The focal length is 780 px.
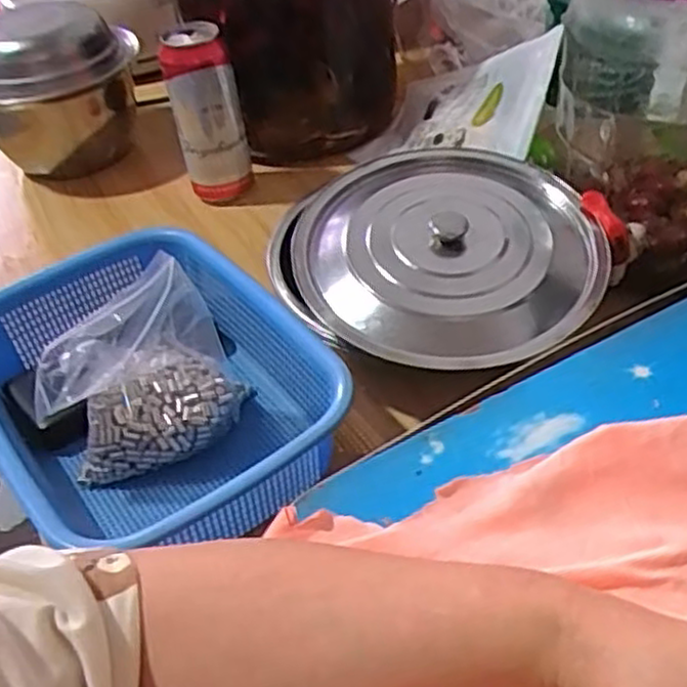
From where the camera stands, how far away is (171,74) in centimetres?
71.4

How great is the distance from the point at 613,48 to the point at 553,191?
4.38 inches

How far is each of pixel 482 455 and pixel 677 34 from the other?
0.315 meters

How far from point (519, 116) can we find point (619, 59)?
154mm

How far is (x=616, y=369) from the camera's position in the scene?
47.0 centimetres

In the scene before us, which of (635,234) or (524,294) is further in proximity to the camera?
(635,234)

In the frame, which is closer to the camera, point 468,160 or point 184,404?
point 184,404

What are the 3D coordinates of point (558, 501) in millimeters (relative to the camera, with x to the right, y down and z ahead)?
(110, 81, 396)

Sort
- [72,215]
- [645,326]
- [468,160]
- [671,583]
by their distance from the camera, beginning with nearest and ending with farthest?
[671,583]
[645,326]
[468,160]
[72,215]

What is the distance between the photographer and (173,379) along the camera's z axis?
53.8 centimetres

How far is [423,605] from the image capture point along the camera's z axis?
0.990 feet

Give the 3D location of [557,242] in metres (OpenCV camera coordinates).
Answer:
(0.159, -0.075, 0.574)

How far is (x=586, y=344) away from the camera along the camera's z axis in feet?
1.616

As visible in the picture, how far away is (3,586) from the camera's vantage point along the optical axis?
1.006ft

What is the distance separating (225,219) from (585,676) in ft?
2.020

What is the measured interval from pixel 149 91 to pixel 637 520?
817 millimetres

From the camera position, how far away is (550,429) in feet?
1.451

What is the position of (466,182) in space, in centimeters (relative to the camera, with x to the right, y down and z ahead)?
(9.7, -12.7, 60.9)

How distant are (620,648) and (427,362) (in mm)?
251

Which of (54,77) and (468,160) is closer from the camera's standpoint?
(468,160)

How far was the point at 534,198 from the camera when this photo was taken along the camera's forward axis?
1.998 ft

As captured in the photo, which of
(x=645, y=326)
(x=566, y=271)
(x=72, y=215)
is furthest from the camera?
(x=72, y=215)
